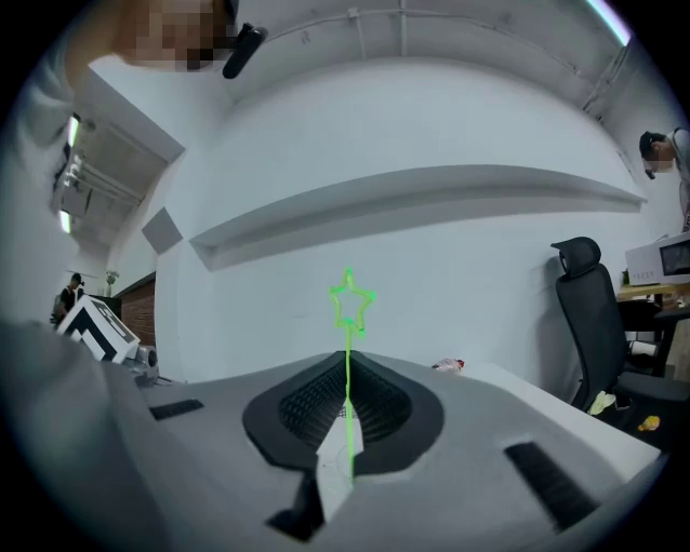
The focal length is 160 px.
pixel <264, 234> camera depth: 776 mm
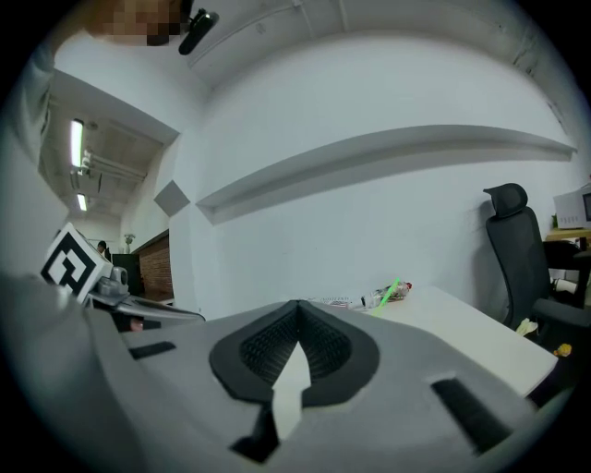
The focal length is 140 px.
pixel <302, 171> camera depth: 790 mm
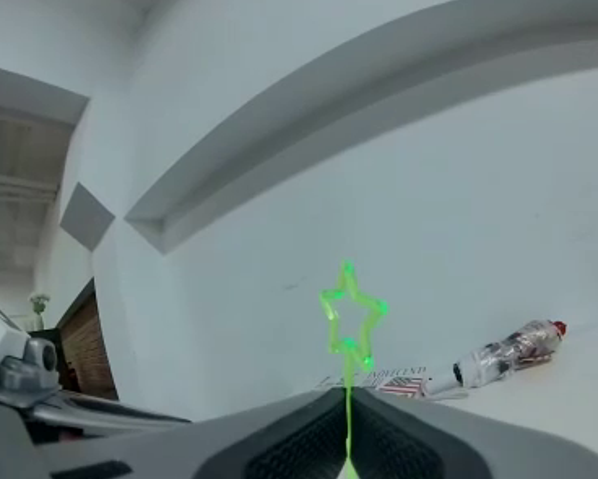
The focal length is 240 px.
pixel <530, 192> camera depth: 375 mm
